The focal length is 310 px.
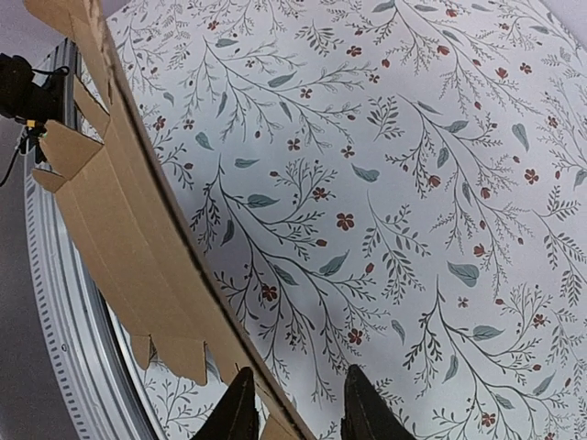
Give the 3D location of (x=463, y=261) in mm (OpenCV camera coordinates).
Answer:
(153, 40, 254)

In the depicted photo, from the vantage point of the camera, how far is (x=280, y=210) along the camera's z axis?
29.9 centimetres

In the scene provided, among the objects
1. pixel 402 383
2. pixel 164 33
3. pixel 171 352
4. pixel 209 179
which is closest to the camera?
pixel 402 383

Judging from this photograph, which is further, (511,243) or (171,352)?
(171,352)

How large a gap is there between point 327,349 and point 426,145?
0.702 feet

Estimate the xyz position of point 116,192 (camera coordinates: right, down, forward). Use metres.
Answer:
(-0.132, -0.018, 0.204)

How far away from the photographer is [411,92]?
296 millimetres

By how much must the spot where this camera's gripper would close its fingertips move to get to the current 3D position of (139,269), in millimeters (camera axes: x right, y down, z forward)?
(-129, -11, 141)

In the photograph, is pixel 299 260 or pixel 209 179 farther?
pixel 209 179

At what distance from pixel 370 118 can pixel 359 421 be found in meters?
0.28

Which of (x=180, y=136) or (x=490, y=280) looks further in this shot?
(x=180, y=136)

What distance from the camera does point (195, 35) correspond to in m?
0.38

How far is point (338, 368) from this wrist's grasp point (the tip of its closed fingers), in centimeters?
18.8

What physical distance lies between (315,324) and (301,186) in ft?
0.43

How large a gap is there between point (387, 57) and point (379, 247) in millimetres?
213

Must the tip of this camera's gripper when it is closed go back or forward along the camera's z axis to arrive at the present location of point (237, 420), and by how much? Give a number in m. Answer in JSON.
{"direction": "back", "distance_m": 0.029}

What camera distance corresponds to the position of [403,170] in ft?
0.93

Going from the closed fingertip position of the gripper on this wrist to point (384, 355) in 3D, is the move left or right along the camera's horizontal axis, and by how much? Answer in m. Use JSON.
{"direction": "right", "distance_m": 0.078}

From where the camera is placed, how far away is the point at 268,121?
0.32 metres

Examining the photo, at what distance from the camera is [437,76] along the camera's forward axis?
0.963 ft

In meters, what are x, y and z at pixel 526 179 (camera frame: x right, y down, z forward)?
(0.233, -0.039, 0.253)

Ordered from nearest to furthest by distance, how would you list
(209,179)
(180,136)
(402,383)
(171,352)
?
(402,383) → (171,352) → (209,179) → (180,136)

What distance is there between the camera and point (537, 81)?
0.877ft

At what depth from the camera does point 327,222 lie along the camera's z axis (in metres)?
0.29

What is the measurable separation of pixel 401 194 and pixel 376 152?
4.8 cm

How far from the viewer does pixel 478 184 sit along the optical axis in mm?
264

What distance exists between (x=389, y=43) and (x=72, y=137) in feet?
1.10
